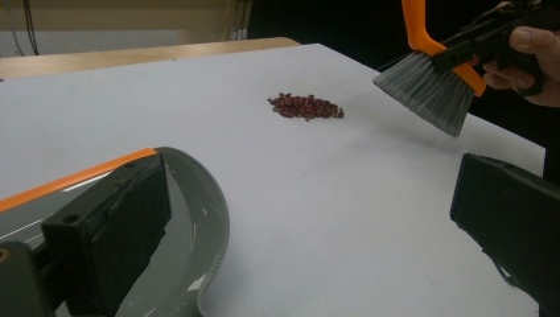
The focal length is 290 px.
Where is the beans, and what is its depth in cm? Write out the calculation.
Pixel: (305, 106)
Edges: (270, 104), (343, 111)
Size in the image = √((343 - 270)² + (111 - 104)²) = 73 px
Real size ≈ 11.0 cm
Distance = focal length · real size / size in the image = 290 · 11.0 / 73 = 43.7 cm
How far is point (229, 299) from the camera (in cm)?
17.6
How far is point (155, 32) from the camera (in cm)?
155.5
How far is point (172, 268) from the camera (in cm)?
18.1
